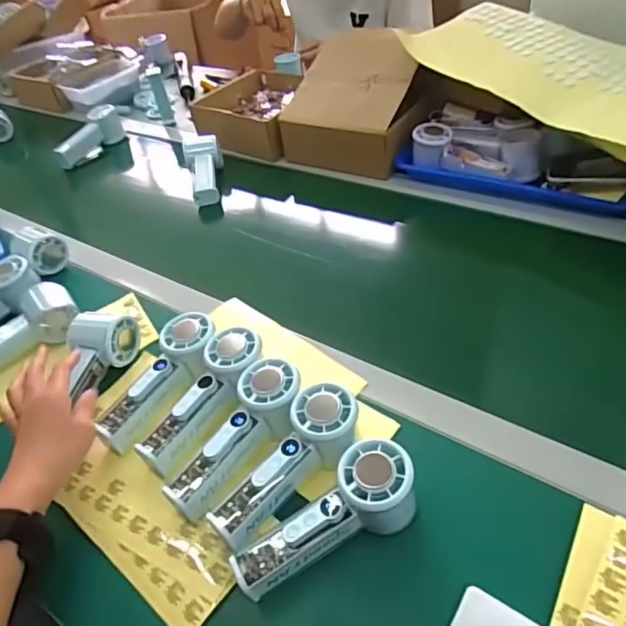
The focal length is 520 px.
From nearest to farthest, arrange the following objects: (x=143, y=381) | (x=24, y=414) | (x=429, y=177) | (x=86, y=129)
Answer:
1. (x=24, y=414)
2. (x=143, y=381)
3. (x=429, y=177)
4. (x=86, y=129)

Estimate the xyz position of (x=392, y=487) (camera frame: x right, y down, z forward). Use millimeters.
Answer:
(59, 130, 391)

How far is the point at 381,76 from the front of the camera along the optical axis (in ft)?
2.58

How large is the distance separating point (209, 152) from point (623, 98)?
59.8 cm

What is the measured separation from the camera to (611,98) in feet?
2.08

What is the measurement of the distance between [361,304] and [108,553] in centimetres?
92.6

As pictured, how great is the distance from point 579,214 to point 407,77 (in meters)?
0.31

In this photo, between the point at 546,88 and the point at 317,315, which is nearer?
the point at 546,88

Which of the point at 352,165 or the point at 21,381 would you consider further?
the point at 352,165

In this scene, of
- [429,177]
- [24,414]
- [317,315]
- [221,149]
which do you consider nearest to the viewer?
[24,414]

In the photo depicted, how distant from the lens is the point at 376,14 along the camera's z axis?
121.3 centimetres

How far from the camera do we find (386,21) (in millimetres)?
1210

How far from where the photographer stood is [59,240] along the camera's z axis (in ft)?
2.42

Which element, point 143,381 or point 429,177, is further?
point 429,177

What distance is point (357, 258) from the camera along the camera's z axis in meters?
1.18

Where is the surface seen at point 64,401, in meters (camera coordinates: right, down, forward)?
(-0.224, 0.079, 0.471)

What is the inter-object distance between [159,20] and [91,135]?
0.84 m

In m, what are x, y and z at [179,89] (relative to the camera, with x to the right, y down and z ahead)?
(-0.295, -0.492, 1.156)

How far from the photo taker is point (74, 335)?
0.57 meters

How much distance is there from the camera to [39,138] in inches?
51.82

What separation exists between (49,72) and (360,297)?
87.4 centimetres

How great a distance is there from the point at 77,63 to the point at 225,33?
350 millimetres

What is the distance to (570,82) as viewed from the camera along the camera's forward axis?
26.45 inches
